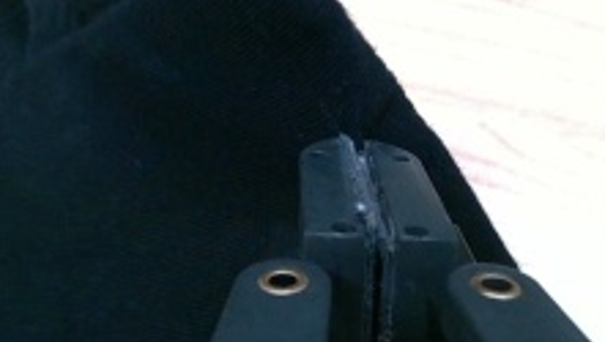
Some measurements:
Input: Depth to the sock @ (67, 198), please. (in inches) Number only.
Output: 6.5
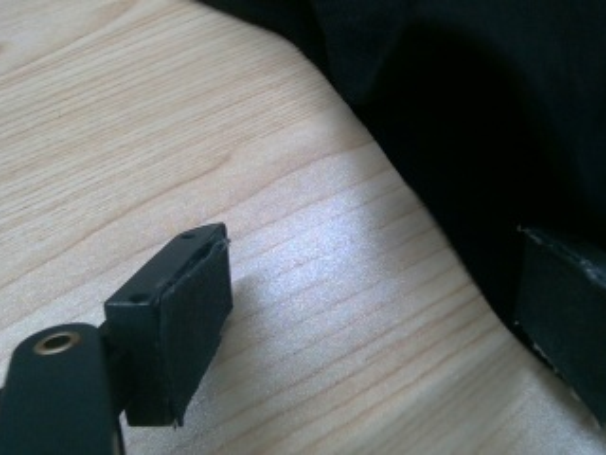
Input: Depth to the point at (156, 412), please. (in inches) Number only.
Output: 2.6
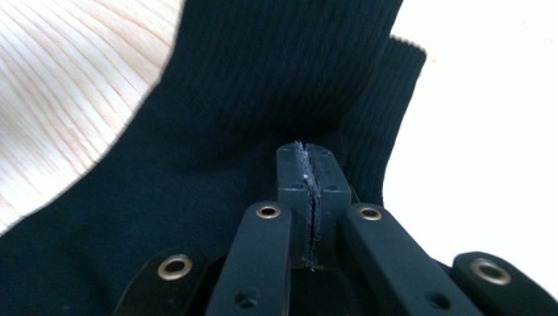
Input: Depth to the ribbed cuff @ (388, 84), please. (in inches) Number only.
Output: 5.7
